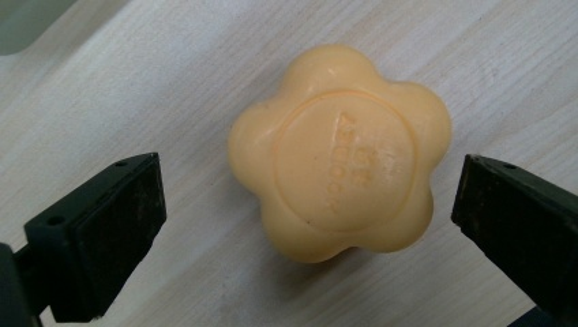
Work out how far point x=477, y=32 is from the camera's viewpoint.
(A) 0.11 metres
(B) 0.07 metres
A

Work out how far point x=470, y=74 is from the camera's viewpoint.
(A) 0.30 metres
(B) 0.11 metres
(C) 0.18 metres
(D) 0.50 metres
B

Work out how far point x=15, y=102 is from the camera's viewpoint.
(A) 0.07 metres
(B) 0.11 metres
B

